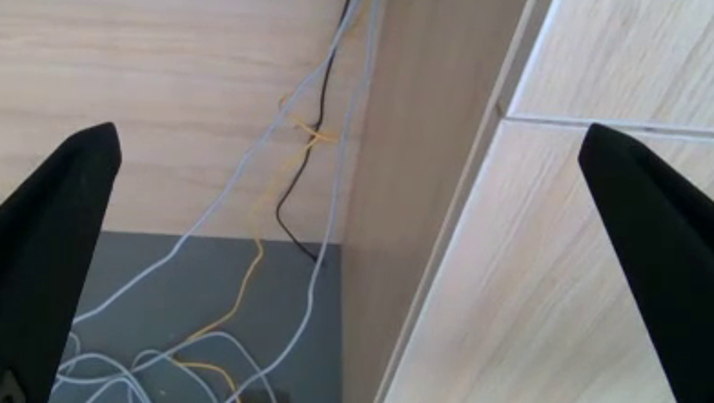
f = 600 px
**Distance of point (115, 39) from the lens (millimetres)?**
It's about 894 mm away.

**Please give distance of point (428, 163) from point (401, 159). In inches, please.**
I get 4.7 in.

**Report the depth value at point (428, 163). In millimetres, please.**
Maybe 547 mm.

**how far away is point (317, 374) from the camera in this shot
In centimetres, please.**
111.8 cm or so.

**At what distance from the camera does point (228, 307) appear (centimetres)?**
Depth: 116.7 cm.

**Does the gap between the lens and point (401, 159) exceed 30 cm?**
Yes

